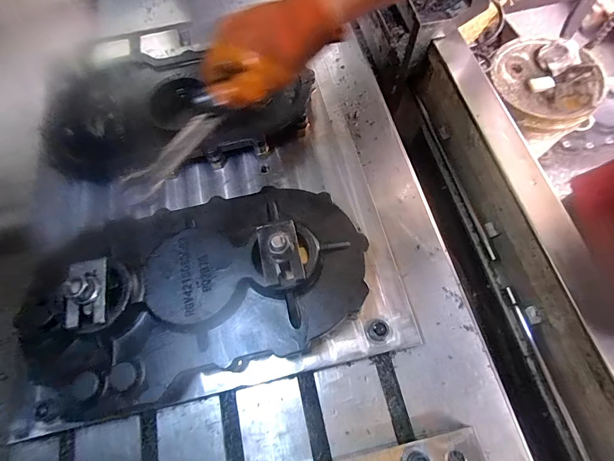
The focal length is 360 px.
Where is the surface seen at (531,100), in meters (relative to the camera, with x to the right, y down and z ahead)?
(0.637, -0.368, 1.013)

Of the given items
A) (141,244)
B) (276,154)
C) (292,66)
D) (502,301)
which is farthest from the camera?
(502,301)

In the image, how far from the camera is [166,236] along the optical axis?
440 mm

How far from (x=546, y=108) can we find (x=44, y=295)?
120.3cm

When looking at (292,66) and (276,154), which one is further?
(276,154)

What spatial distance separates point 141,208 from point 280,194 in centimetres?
22.3

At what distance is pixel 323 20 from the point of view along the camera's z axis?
12.45 inches

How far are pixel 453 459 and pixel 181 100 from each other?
24.12 inches

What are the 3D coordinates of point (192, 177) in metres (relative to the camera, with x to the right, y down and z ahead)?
(-0.174, -0.080, 0.540)

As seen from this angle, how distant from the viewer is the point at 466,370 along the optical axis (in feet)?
1.459

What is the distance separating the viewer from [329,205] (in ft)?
1.517

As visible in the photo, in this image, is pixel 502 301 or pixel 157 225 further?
pixel 502 301

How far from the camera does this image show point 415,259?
504 mm

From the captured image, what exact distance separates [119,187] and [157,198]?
62mm

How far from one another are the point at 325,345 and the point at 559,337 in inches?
17.44

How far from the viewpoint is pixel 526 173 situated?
0.629m

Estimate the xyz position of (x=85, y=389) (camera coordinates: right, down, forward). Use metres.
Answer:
(-0.237, 0.170, 0.382)

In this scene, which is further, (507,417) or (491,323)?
(491,323)

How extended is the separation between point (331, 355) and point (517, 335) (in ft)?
1.687

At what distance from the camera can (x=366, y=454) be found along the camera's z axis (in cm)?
39.6

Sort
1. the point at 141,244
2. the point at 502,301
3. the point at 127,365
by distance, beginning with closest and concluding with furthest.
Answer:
1. the point at 127,365
2. the point at 141,244
3. the point at 502,301

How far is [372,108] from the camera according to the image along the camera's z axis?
2.043 ft

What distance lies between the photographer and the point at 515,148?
0.649 m
